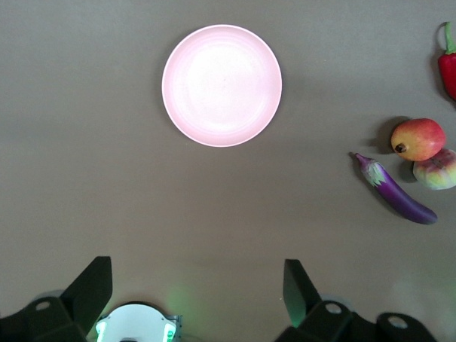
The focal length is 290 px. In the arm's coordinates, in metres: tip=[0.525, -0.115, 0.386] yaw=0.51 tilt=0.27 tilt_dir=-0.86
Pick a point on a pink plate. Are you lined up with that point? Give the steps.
Pink plate: pixel (222, 83)
Going straight down, the gripper lands at: (198, 126)
Error right in the picture: about 0.045 m
Error up in the picture: about 0.074 m
Picture right, in the arm's axes = (cos(yaw), sin(yaw)) = (cos(0.51), sin(0.51)) = (0.873, 0.488)
Picture up, in the arm's axes = (-sin(yaw), cos(yaw)) = (-0.488, 0.873)
Move = error right * picture right + error up * picture up = 0.045 * (0.873, 0.488) + 0.074 * (-0.488, 0.873) = (0.003, 0.087) m
Goal = tip + move = (0.525, -0.115) + (0.003, 0.087) = (0.528, -0.028) m
Length of the move = sqrt(0.003^2 + 0.087^2) = 0.087 m
Lined up (within 0.02 m)? 0.087 >= 0.02, so no
